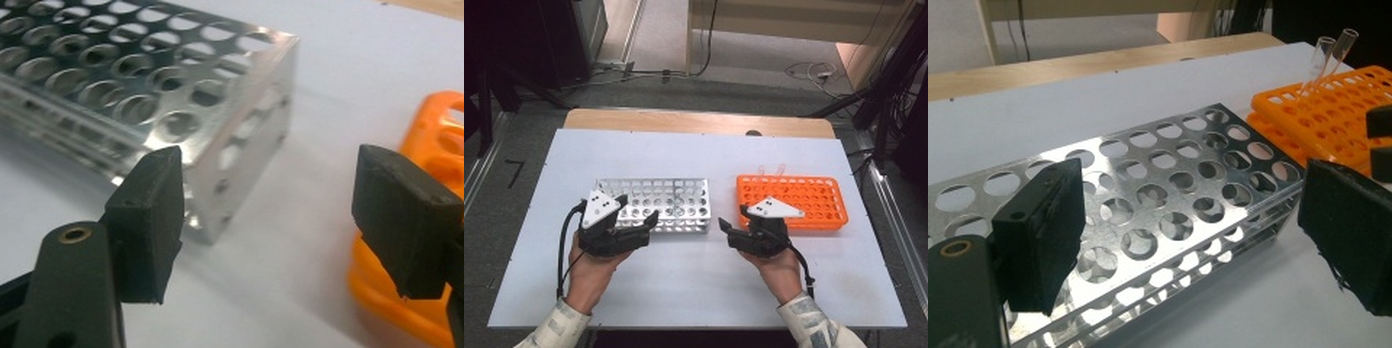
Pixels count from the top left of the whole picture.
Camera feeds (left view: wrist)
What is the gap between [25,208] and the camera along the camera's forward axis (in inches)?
8.65

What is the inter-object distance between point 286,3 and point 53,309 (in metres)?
0.362

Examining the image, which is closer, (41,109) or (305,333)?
(305,333)

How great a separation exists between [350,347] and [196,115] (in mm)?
129

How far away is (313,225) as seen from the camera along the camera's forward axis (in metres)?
0.195

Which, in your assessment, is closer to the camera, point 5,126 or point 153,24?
point 153,24

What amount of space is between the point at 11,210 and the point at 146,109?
0.423 feet

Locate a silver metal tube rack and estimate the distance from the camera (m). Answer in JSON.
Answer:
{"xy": [108, 73], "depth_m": 0.173}

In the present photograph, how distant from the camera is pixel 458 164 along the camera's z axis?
0.506ft

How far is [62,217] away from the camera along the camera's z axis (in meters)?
0.213

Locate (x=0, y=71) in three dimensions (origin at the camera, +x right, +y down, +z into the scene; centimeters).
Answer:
(-12.4, -5.5, 18.6)

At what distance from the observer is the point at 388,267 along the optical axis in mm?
86

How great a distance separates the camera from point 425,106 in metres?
0.180

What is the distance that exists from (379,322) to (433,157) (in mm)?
83

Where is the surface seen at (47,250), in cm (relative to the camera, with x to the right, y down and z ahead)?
(-3.6, 1.5, 6.7)

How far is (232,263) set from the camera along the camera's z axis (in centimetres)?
18.6

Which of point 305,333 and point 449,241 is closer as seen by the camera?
point 449,241

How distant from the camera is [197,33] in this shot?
0.625 feet
